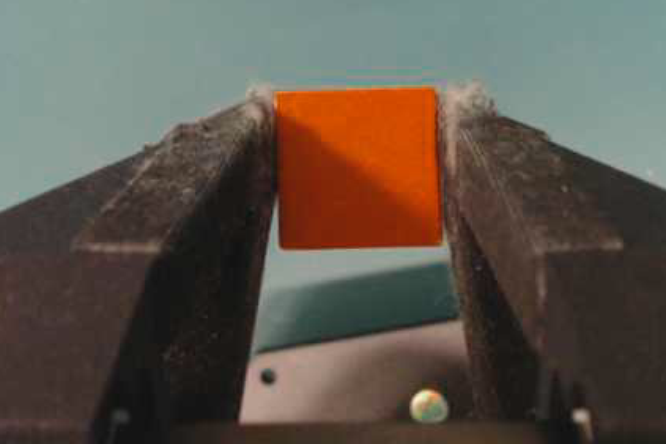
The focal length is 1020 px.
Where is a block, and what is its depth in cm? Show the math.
Position in the image: (358, 167)
Edge pixels: (356, 88), (361, 249)
Size in pixels = sqrt((361 - 356)**2 + (249 - 88)**2) = 161 px
Actual size ~ 2.4 cm
Distance from the camera = focal length * actual size / size in pixels = 1020 * 2.4 / 161 = 15.2 cm
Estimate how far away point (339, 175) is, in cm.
15.4
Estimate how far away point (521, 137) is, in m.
0.12
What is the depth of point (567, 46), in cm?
31.6
